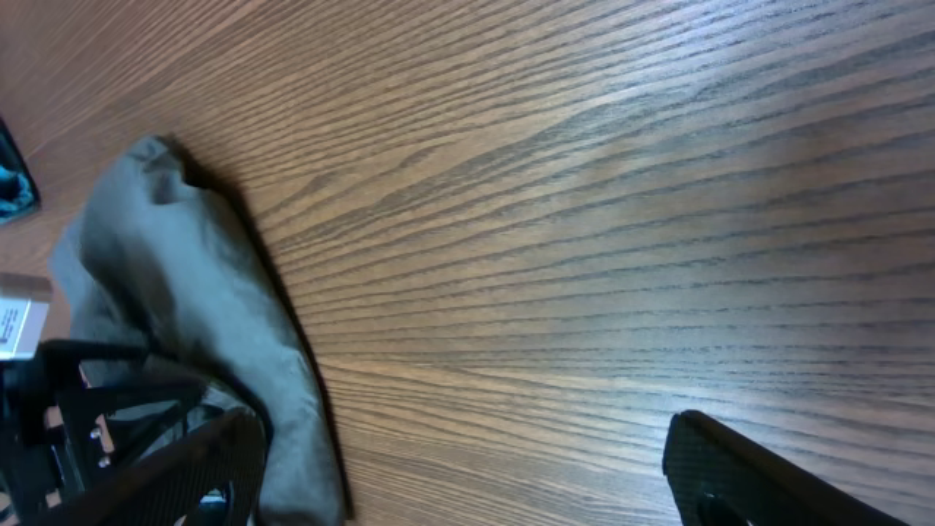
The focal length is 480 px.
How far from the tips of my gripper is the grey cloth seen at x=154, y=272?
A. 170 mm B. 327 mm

B. 327 mm

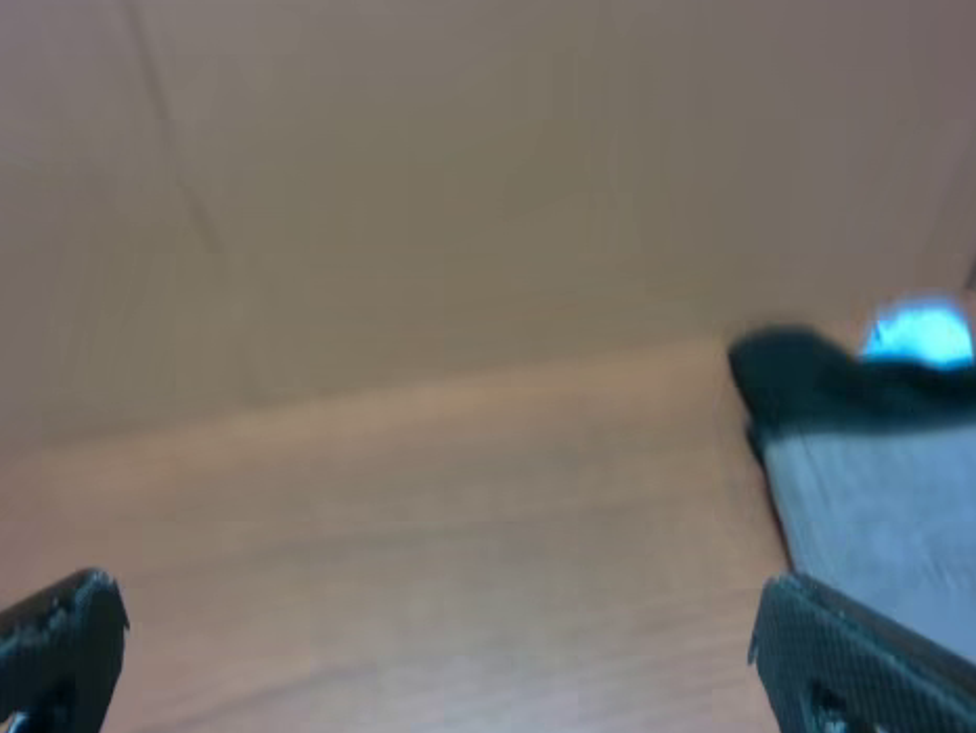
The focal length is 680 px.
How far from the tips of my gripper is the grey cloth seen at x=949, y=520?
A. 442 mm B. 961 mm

A. 442 mm

